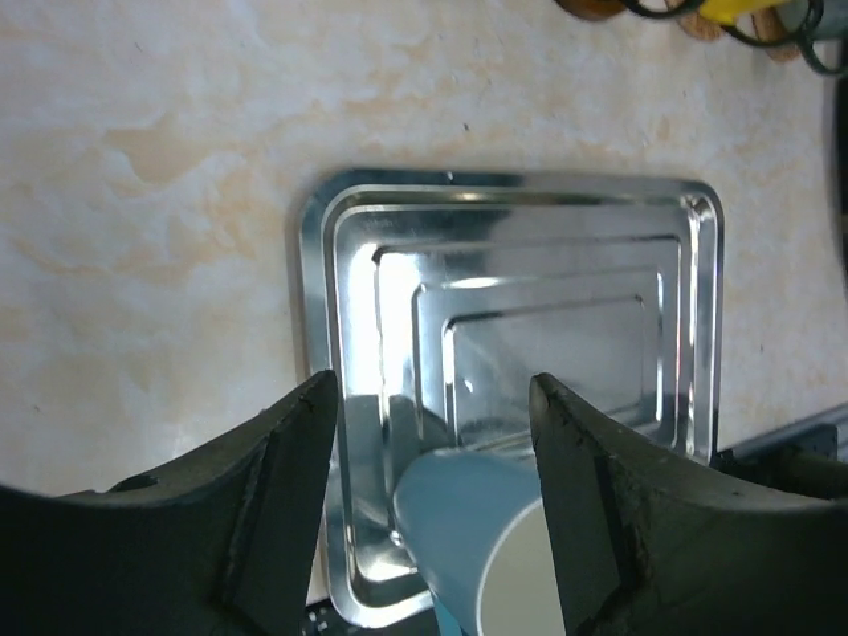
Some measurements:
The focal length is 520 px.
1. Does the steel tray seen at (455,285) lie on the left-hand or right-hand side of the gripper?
Right
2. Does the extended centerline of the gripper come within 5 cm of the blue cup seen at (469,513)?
No
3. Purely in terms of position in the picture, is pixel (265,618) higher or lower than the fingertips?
Lower
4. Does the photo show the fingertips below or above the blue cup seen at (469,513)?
Above
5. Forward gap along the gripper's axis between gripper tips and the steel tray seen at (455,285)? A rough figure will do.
14 cm
